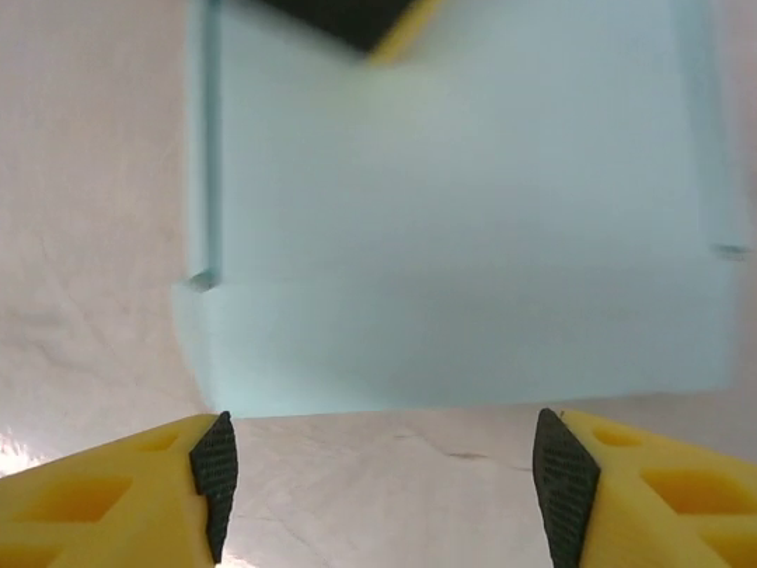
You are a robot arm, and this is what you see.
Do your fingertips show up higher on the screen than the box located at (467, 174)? no
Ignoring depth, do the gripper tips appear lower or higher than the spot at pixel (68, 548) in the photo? higher
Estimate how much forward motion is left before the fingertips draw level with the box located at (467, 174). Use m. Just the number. 0.120
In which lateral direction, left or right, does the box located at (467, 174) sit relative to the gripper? right
